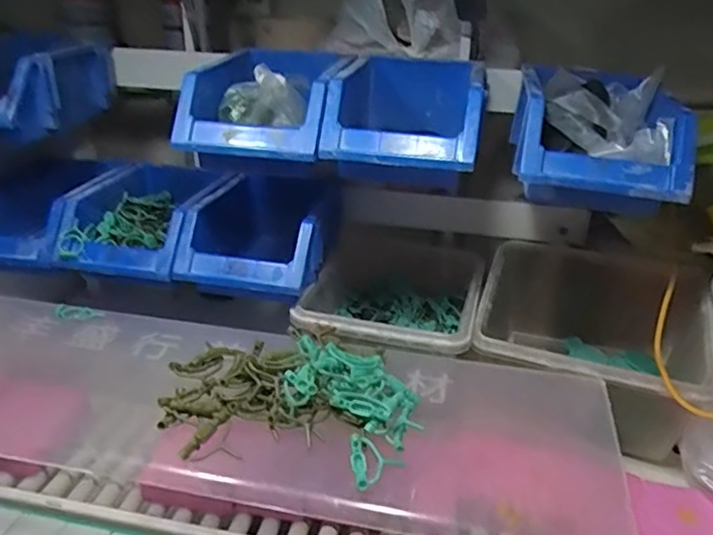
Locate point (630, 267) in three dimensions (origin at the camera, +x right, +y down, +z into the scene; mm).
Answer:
(290, 0, 635)

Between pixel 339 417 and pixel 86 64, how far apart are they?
459 millimetres

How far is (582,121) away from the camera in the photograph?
0.487m

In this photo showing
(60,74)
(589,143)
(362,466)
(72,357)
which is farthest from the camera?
(60,74)

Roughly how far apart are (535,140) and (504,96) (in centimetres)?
16.5

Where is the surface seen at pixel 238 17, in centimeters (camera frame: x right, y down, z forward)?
(-17.1, -36.1, 86.6)

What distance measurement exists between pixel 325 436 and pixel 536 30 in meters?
0.647

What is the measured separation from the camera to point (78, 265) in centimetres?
57.2

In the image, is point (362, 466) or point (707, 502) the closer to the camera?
point (362, 466)

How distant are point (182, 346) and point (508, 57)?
17.87 inches

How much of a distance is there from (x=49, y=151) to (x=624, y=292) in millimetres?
677

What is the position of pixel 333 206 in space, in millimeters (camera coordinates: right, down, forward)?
(-25, -65, 646)

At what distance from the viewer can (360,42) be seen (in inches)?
25.07

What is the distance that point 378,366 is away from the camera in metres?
0.454

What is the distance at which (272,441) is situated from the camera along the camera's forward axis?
41.3 centimetres

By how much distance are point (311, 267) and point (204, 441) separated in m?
0.207

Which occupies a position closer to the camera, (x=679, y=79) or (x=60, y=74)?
(x=60, y=74)

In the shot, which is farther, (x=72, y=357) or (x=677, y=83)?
(x=677, y=83)

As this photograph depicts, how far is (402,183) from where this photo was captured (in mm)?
650

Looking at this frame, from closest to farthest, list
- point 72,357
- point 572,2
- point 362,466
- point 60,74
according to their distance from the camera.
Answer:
point 362,466
point 72,357
point 60,74
point 572,2

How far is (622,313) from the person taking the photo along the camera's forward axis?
65.8 centimetres

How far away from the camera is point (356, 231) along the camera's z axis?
0.667m

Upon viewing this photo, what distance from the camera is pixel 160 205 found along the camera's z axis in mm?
679
